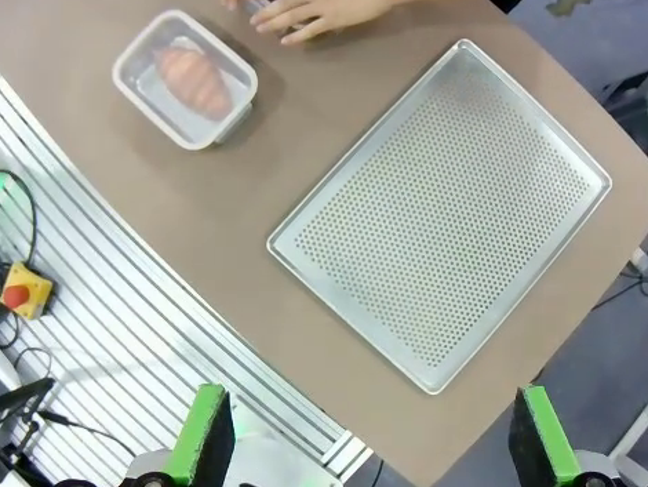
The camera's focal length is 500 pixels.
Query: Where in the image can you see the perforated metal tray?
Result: (447,213)
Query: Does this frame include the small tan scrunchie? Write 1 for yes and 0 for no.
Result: 0
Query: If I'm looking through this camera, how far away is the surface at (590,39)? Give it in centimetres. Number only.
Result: 154
